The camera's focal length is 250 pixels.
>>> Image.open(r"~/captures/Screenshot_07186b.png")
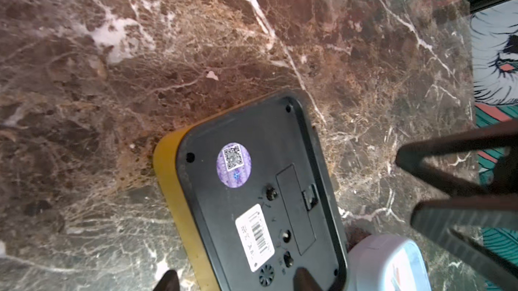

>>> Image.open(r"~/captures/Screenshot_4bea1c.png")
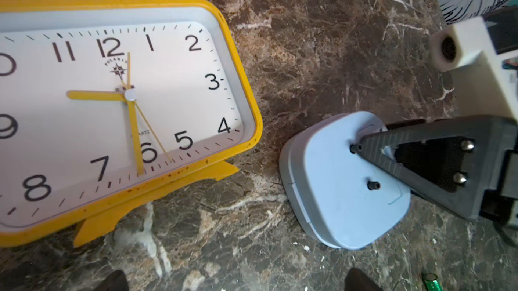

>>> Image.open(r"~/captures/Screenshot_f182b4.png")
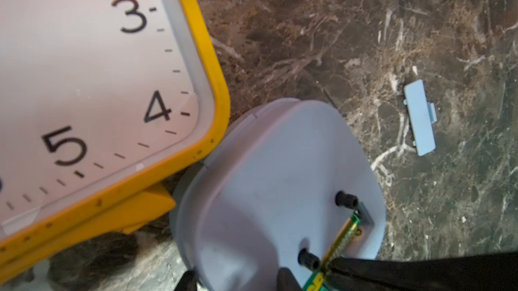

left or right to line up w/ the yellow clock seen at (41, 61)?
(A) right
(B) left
(B) left
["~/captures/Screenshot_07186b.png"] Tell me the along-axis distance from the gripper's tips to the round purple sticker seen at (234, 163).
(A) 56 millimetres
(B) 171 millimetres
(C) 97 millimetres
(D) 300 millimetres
(A) 56 millimetres
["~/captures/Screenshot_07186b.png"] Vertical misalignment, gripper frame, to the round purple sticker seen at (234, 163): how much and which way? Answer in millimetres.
Up by 16 millimetres
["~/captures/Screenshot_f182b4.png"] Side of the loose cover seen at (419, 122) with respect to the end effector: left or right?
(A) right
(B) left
(A) right
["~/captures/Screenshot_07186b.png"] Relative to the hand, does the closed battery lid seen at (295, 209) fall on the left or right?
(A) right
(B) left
(A) right
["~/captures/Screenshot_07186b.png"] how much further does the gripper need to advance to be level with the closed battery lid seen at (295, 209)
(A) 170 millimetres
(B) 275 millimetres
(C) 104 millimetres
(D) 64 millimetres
(D) 64 millimetres
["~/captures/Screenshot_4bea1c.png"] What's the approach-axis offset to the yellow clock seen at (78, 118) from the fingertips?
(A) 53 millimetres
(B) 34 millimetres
(A) 53 millimetres
